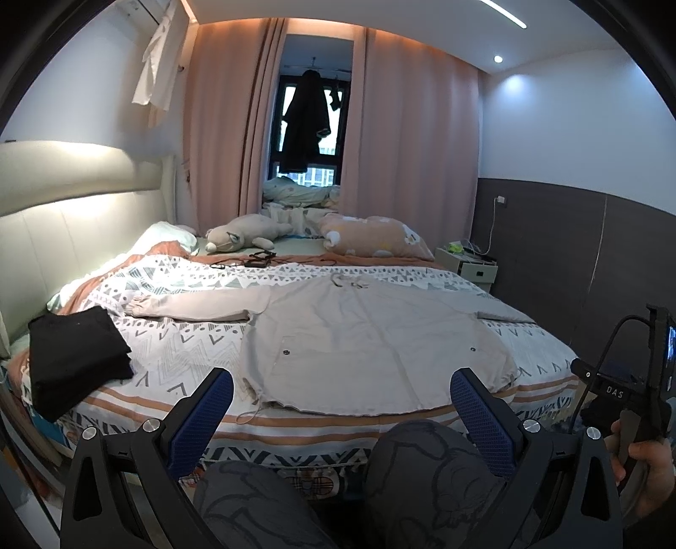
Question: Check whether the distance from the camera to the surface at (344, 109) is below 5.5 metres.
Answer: Yes.

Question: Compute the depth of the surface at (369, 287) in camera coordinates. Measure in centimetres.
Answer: 100.3 centimetres.

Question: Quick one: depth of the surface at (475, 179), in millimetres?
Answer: 2035 millimetres.

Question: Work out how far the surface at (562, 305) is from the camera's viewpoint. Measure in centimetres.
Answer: 126.5 centimetres.

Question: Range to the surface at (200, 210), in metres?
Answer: 1.724 metres.

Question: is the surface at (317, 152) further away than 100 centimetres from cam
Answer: Yes.

